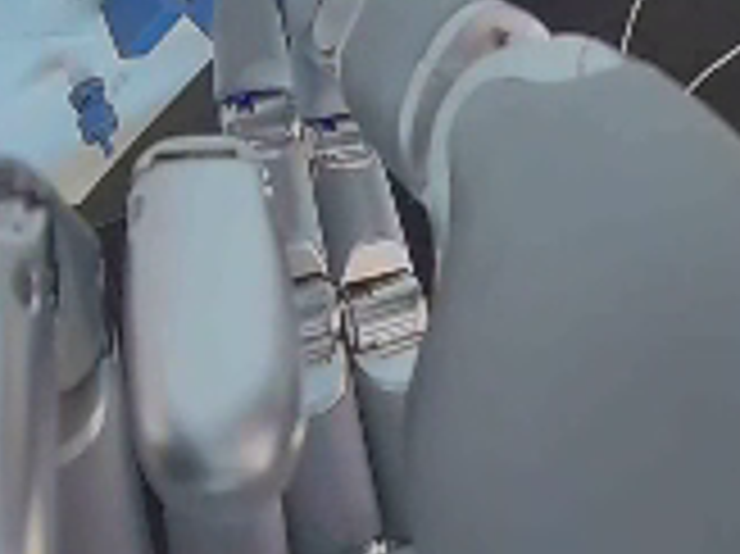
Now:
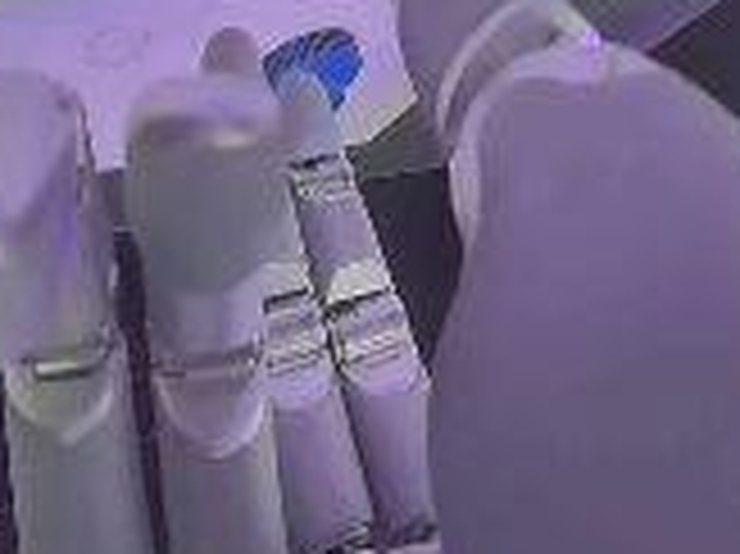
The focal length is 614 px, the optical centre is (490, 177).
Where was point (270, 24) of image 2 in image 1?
out of view
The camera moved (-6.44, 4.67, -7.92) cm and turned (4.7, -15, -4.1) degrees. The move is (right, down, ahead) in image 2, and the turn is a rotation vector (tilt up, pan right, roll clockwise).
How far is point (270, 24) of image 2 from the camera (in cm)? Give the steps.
In image 1: out of view, so can't triangulate
Depth by eye ≈ 24.0 cm
